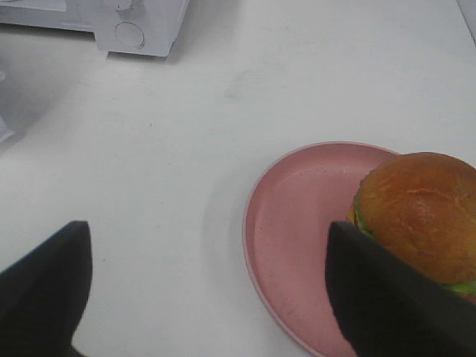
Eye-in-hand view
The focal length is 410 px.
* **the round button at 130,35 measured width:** 3.3 cm.
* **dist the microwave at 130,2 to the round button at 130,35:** 5.8 cm.
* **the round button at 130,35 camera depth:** 50.4 cm.
